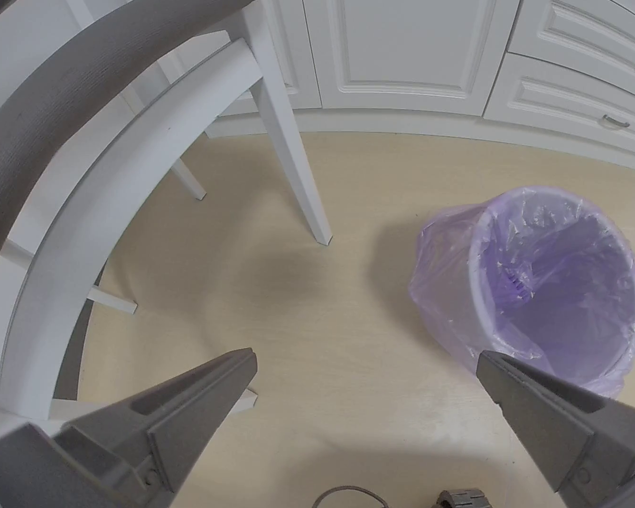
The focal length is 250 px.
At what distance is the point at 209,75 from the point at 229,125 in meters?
0.604

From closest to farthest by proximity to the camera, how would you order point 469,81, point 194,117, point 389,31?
point 194,117 < point 389,31 < point 469,81

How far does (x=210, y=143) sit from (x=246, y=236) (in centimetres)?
39.9

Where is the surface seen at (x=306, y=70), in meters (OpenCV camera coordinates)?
(-0.039, -0.402, 0.465)

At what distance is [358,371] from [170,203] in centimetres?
64.3

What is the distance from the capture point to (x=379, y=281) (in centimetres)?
44.8

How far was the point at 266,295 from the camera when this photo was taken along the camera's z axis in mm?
485

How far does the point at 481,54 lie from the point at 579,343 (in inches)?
20.95

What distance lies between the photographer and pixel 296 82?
0.497 metres

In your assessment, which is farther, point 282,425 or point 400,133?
point 400,133

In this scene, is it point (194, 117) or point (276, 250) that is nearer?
point (194, 117)

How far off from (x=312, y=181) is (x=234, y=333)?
0.322m

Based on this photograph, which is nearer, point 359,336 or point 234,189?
point 359,336

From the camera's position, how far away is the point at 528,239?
0.748 ft

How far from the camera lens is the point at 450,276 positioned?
209 millimetres

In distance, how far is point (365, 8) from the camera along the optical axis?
0.314m

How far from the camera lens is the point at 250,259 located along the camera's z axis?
1.722ft

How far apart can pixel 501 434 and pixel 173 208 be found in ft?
2.928

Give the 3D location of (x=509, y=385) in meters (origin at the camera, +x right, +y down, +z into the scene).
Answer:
(0.063, 0.047, 0.062)

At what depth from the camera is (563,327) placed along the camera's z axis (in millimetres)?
193

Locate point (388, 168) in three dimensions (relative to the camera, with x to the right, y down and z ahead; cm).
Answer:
(16.7, -20.6, 55.0)

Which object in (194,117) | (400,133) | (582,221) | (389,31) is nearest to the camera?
(194,117)

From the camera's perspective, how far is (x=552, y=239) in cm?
22.0
